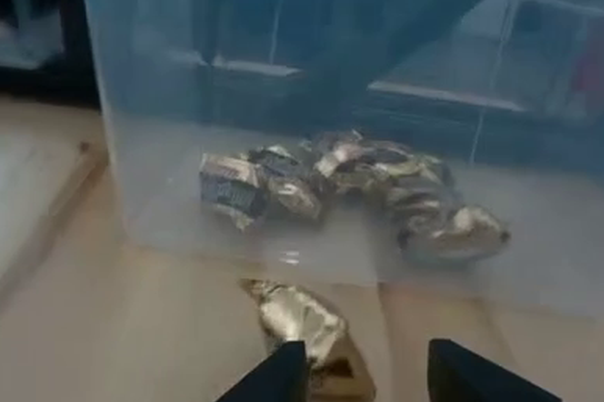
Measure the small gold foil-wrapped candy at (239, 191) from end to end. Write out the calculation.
Real size ≈ 3.1 cm
Endpoints: (201, 164), (266, 211)
Size in the image = √((266 − 201)² + (211 − 164)²) = 80 px
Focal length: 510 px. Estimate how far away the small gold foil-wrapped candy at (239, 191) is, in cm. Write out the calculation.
Distance from the camera = focal length × real size / size in the image = 510 × 3.1 / 80 = 19.8 cm
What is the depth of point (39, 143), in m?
0.270
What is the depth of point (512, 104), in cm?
16.5
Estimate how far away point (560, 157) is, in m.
0.176
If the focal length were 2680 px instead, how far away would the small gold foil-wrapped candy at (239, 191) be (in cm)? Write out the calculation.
Distance from the camera = focal length × real size / size in the image = 2680 × 3.1 / 80 = 103.8 cm
